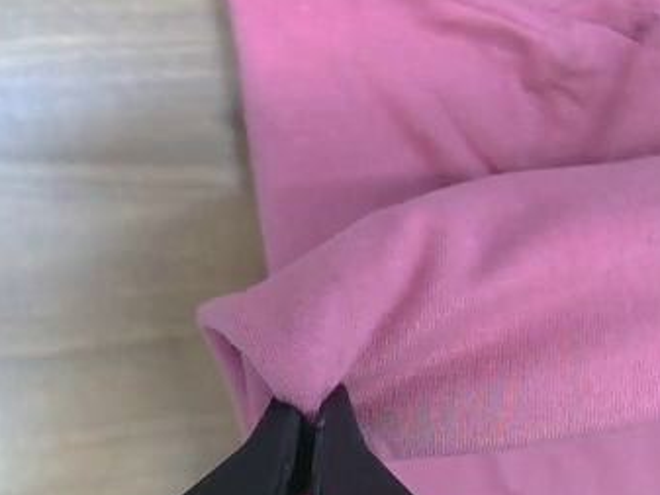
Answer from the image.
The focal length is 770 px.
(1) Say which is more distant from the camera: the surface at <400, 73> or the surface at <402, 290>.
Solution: The surface at <400, 73>
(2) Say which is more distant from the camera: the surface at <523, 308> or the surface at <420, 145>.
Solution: The surface at <420, 145>
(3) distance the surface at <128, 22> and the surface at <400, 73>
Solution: 3 in
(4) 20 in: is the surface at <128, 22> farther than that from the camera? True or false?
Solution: False
